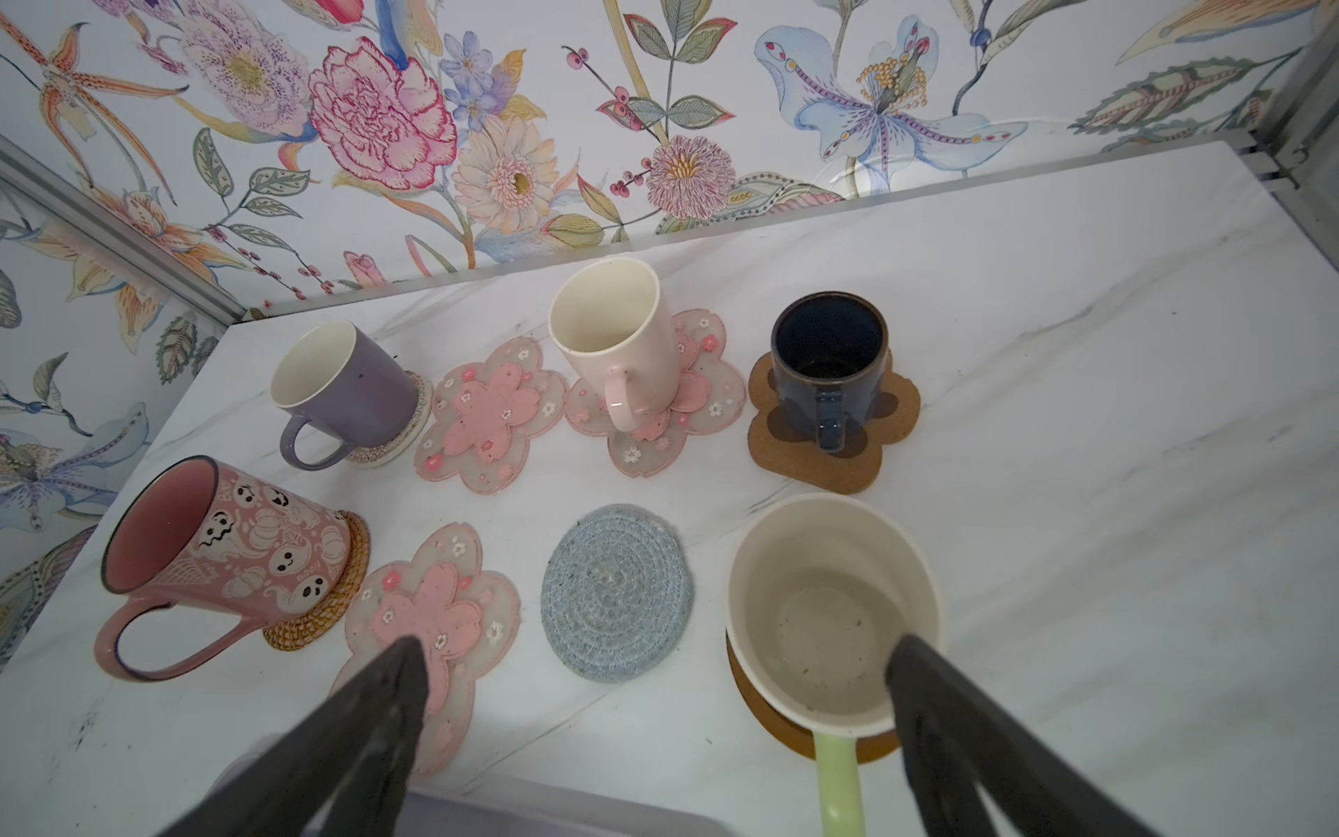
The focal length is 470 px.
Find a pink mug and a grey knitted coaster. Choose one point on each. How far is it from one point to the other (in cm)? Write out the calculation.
Pink mug: pixel (232, 559), depth ≈ 31.5 cm
Grey knitted coaster: pixel (616, 590), depth ≈ 31.7 cm
Difference across the image ≈ 25.9 cm
Depth difference = 31.7 - 31.5 = 0.2 cm
Straight-line distance = √(difference across the image² + depth difference²) = √(25.9² + 0.2²) = 25.9 cm
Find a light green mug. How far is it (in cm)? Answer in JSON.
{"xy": [825, 616], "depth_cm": 26.5}
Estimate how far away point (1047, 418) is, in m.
0.295
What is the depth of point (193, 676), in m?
0.396
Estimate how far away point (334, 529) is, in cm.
39.0
